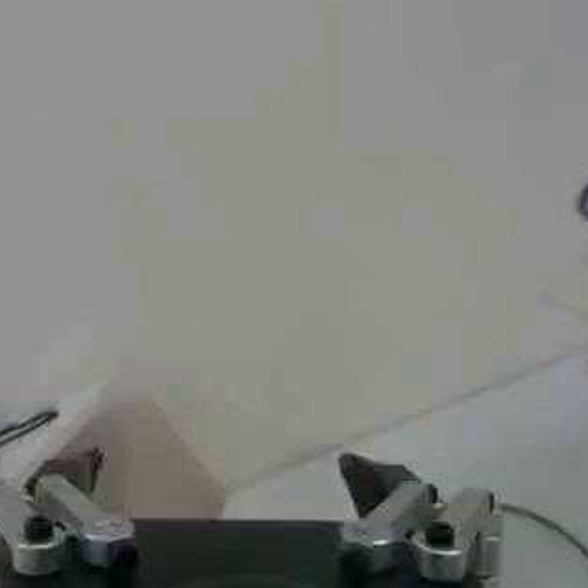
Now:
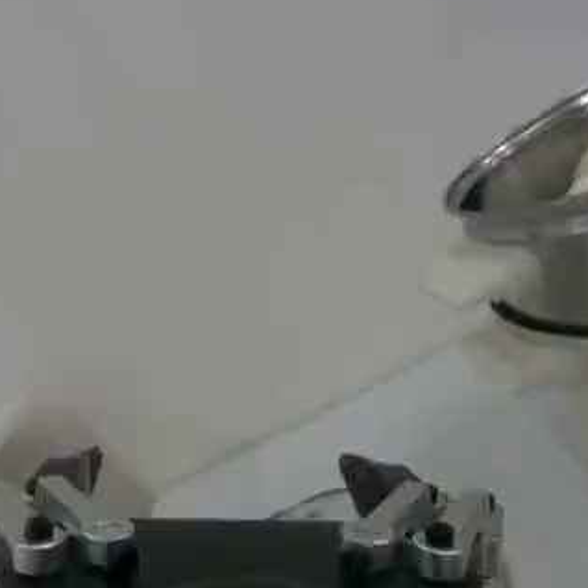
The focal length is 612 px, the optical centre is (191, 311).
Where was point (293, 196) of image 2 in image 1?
[390, 197]
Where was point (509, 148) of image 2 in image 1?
out of view
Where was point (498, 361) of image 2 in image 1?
out of view
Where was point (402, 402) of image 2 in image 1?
[494, 418]
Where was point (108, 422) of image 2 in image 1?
[181, 414]
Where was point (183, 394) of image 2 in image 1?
[261, 393]
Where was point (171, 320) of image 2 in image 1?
[253, 317]
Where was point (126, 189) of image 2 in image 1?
[218, 182]
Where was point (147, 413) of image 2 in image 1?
[222, 408]
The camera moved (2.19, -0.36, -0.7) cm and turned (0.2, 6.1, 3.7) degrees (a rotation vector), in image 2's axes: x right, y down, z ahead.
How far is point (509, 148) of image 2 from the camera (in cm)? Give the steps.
Same point in image 1: out of view, so can't triangulate
Estimated depth ≈ 44.4 cm
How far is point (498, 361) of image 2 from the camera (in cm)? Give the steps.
Same point in image 1: out of view, so can't triangulate
Estimated depth ≈ 35.1 cm
